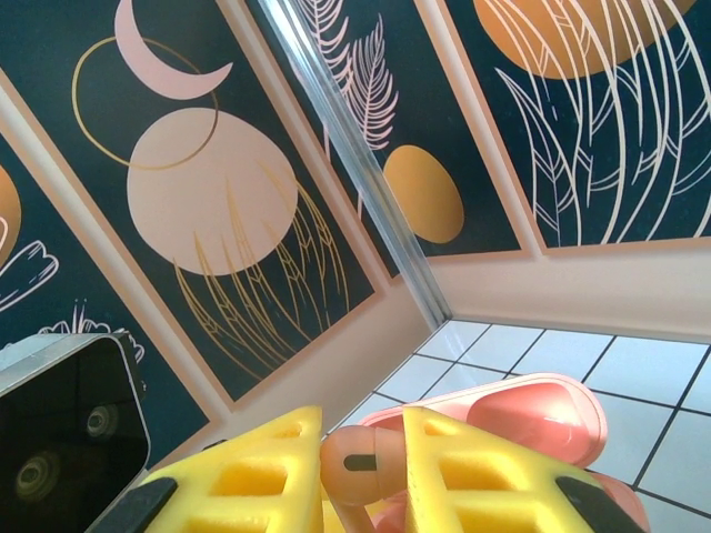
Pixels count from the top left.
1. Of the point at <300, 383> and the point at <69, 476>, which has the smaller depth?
the point at <69, 476>
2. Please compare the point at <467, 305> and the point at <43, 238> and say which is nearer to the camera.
the point at <43, 238>
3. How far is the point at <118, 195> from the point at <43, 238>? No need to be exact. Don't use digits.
ten centimetres
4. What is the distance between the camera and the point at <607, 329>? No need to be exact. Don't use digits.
fifty-seven centimetres
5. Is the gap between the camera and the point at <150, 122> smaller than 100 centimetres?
yes
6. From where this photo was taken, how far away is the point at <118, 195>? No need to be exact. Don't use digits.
sixty centimetres
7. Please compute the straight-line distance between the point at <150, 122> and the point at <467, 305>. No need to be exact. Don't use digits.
sixty centimetres
